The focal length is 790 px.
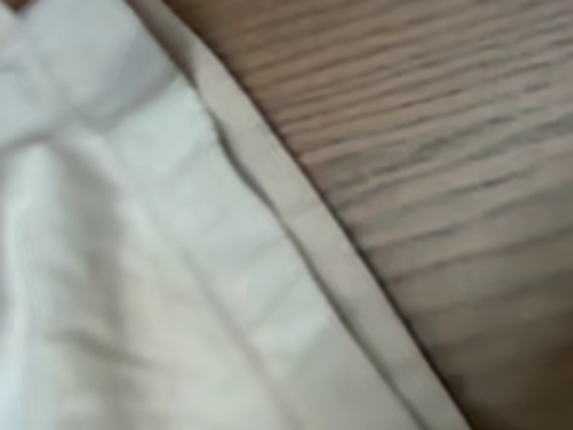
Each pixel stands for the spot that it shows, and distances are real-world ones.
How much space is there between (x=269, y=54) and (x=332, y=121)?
27 mm

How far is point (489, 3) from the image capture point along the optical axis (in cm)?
20.8

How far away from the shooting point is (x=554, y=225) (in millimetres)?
201

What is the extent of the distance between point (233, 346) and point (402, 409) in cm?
5.3

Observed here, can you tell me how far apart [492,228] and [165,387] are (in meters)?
0.107

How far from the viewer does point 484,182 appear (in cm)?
20.7

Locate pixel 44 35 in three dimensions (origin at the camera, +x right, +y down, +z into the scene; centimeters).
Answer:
(-7.1, -5.3, 24.1)

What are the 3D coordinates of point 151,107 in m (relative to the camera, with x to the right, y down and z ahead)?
(-0.039, -0.031, 0.235)

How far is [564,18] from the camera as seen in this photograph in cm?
20.2

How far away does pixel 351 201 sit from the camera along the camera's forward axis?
0.719ft

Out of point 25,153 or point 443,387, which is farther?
point 25,153

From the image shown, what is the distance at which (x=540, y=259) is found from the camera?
0.202 m

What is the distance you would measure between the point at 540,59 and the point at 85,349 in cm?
15.2

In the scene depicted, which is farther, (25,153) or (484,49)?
(25,153)

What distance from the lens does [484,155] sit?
20.7cm

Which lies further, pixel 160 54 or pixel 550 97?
pixel 160 54

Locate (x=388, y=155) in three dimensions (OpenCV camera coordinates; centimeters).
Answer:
(2.8, -1.6, 21.6)

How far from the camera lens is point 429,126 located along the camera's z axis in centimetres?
21.2

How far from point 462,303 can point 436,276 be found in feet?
0.033

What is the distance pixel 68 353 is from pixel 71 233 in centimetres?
3.6

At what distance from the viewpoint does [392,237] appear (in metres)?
0.215
